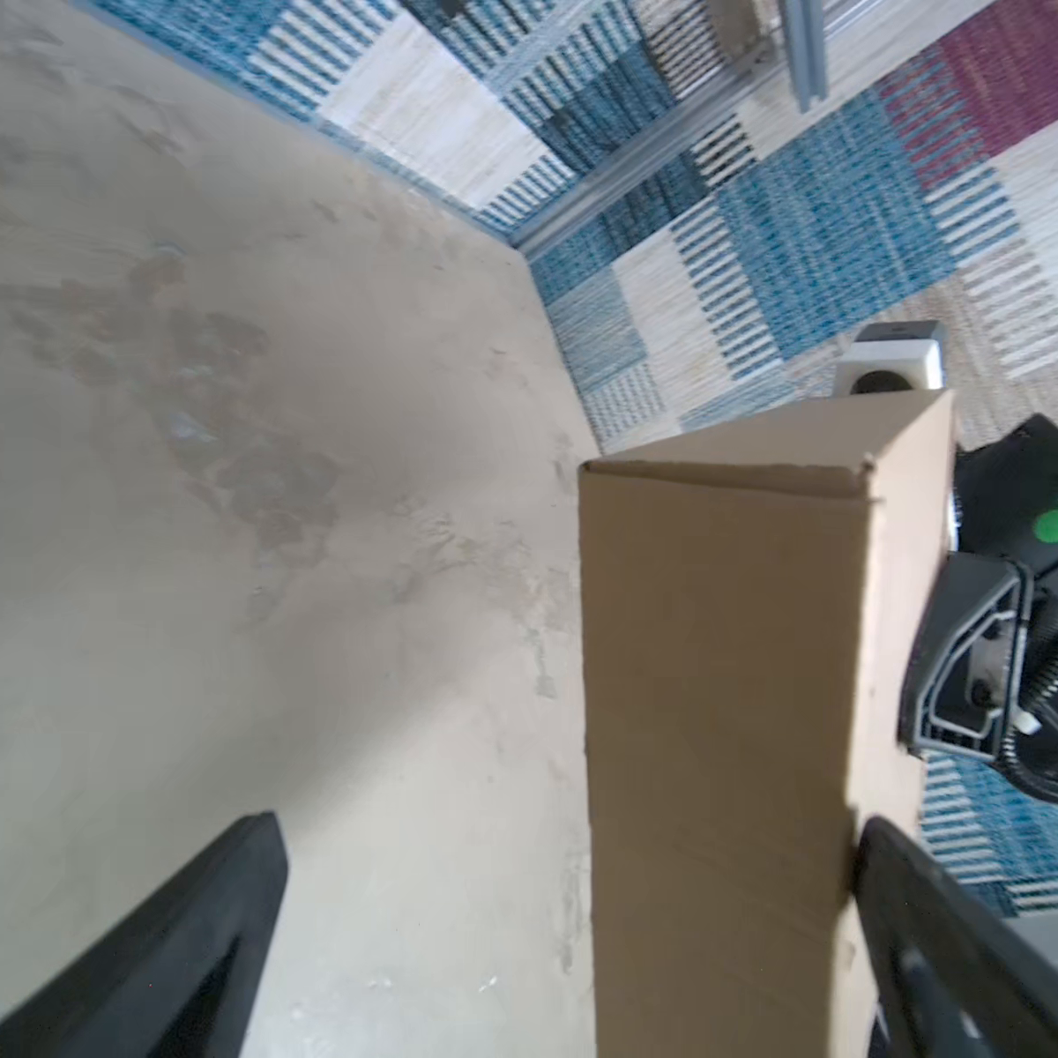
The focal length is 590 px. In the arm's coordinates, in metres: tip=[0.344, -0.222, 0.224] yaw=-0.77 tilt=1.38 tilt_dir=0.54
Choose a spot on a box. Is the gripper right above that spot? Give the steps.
Box: at (721, 696)
Where the gripper would land: (11, 998)
Error right in the picture ≈ 0.010 m
Error up in the picture ≈ 0.020 m
Picture right, in the arm's axes = (cos(yaw), sin(yaw)) = (cos(-0.77), sin(-0.77)) = (0.718, -0.696)
Picture up, in the arm's axes = (-sin(yaw), cos(yaw)) = (0.696, 0.718)
Move = error right × picture right + error up × picture up = 0.010 × (0.718, -0.696) + 0.020 × (0.696, 0.718) = (0.021, 0.007) m
New position = tip + move = (0.344, -0.222) + (0.021, 0.007) = (0.365, -0.215) m
Distance to move = √(0.021² + 0.007²) = 0.022 m
Lined up (within 0.02 m)? 0.022 ≥ 0.02, so no
